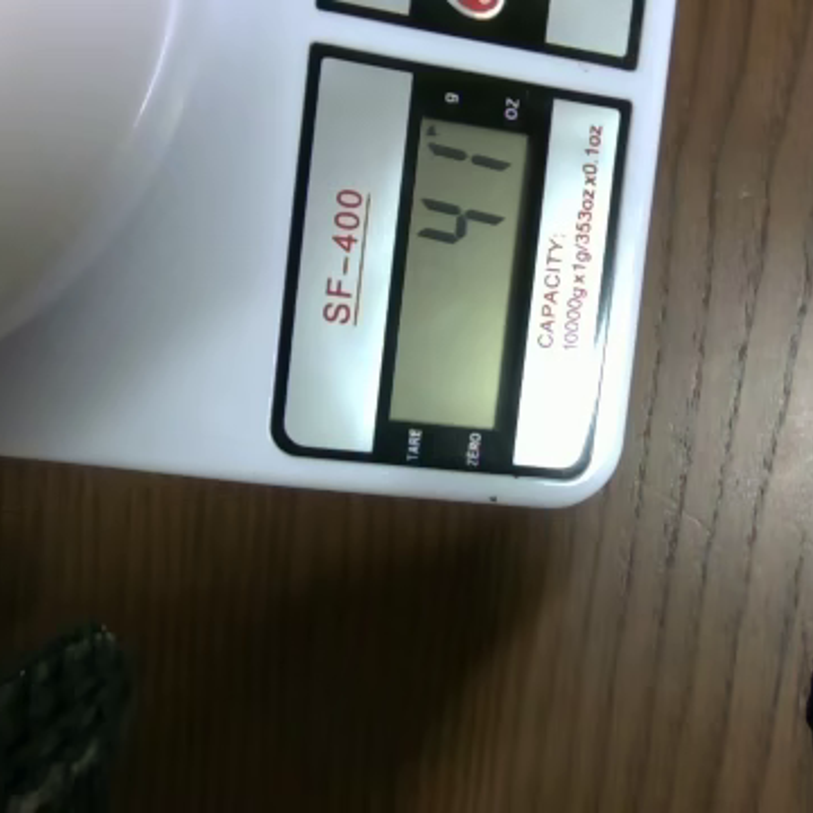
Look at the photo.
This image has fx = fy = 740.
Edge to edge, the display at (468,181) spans 2 cm.
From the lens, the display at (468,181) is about 13 cm away.
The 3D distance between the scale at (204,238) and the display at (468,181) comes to 5 cm.
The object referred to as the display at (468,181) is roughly 5 cm long.
